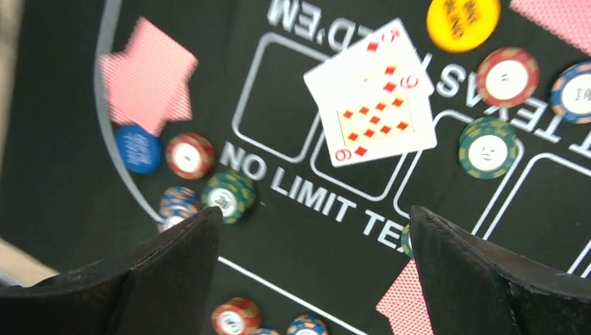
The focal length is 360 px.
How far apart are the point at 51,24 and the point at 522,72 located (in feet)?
1.41

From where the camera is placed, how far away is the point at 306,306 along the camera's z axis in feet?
1.13

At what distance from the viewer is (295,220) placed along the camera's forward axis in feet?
1.08

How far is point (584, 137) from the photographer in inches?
9.67

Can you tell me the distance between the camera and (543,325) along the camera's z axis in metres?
0.06

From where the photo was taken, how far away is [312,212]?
323 mm

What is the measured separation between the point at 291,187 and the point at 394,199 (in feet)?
0.30

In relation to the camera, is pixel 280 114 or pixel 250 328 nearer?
pixel 280 114

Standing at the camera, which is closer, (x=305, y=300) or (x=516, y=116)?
(x=516, y=116)

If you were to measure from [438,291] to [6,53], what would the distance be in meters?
0.47

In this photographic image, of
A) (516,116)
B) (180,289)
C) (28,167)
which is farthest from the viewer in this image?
(28,167)

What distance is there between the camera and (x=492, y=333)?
3.00 inches

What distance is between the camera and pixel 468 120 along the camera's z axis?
0.879 ft

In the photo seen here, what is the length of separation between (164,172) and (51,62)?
0.534 feet

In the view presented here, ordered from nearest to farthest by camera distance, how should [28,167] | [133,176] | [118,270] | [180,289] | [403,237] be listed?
[118,270], [180,289], [403,237], [133,176], [28,167]

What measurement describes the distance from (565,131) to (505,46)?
0.253 feet

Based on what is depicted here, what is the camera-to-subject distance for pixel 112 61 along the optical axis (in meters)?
0.35

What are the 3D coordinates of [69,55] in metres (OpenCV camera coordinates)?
(-0.226, -0.112, 0.367)

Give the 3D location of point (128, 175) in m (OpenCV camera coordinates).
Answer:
(-0.172, 0.009, 0.376)

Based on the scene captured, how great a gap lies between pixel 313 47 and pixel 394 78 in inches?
2.80

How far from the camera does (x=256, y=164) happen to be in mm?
329

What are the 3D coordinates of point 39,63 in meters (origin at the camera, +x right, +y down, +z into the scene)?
(-0.263, -0.107, 0.380)

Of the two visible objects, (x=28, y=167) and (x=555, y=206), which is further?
(x=28, y=167)
